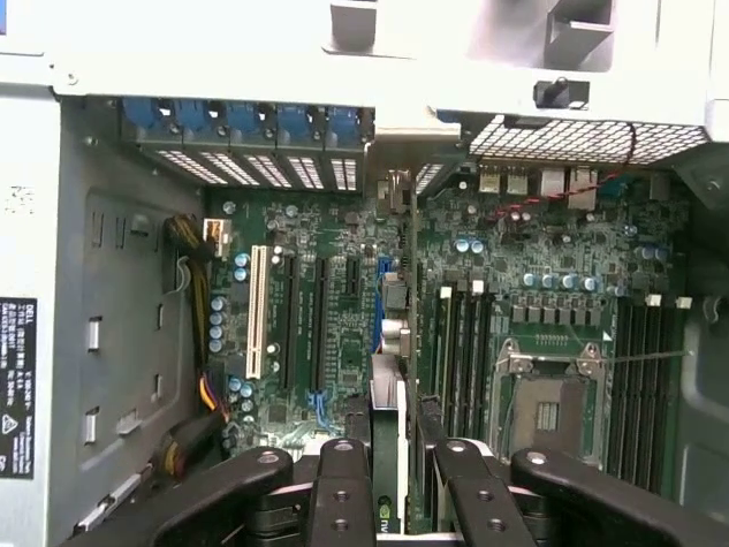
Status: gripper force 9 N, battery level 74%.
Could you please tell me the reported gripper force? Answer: The reported gripper force is 9 N.
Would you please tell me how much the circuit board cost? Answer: Sorry, the photo can't show that.
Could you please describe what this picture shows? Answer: It shows a robot gripper holding a card inside an open computer case, above a green circuit board with slots and connectors.
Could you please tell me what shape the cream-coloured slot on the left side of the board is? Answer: It is a long, narrow rectangle.
Checking: how far is the spot at pixel (211, 96) from my camera right now in inches? Roughly is fine. Answer: Approximately 6 inches.
